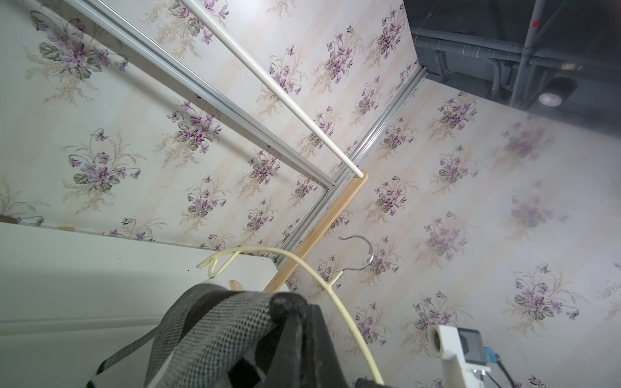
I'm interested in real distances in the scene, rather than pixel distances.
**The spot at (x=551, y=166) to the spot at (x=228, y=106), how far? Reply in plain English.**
From the spot at (x=551, y=166) to the spot at (x=228, y=106) it is 87.0 cm.

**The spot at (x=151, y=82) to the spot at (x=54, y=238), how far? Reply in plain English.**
From the spot at (x=151, y=82) to the spot at (x=54, y=238) it is 33.3 cm.

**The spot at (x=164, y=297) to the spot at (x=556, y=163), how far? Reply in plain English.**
From the spot at (x=164, y=297) to the spot at (x=556, y=163) it is 104.1 cm.

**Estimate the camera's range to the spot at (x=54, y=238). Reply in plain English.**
The spot at (x=54, y=238) is at a depth of 41.1 cm.

